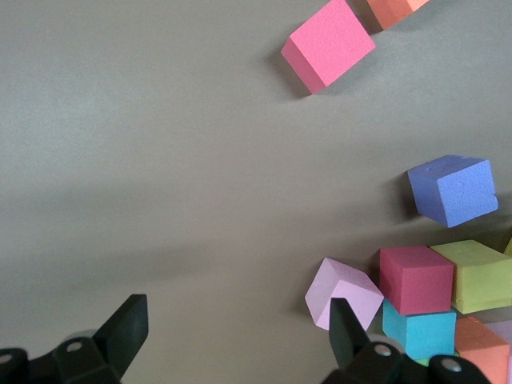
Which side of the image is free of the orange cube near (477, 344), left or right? left
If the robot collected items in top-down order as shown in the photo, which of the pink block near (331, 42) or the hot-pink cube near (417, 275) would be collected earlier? the pink block
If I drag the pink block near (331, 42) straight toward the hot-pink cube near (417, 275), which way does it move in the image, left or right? right
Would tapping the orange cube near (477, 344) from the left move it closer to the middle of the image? no
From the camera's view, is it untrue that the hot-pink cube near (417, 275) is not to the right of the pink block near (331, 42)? yes
